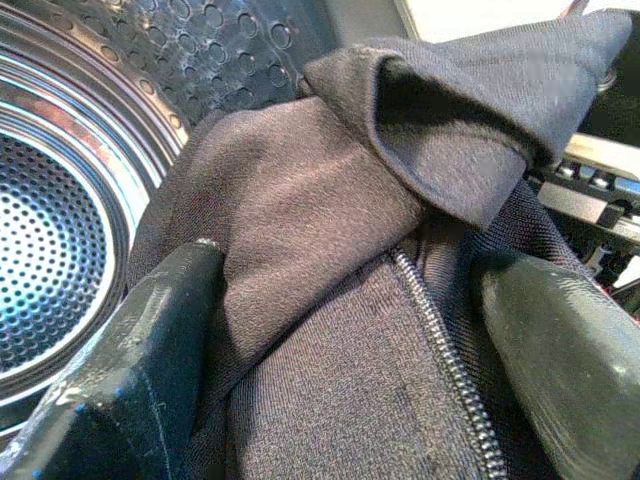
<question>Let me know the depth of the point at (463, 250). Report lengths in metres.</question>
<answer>roughly 0.089 meters</answer>
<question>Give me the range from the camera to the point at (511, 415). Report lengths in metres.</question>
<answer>roughly 0.078 meters</answer>
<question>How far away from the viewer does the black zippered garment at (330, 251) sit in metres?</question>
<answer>roughly 0.082 meters</answer>
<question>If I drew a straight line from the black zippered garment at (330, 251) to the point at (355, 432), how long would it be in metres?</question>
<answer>roughly 0.034 meters</answer>
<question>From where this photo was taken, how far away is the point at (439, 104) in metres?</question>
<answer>roughly 0.079 meters</answer>
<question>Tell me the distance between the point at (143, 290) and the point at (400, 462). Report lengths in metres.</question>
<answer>roughly 0.053 meters</answer>
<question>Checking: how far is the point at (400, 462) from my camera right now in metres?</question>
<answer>roughly 0.067 meters</answer>
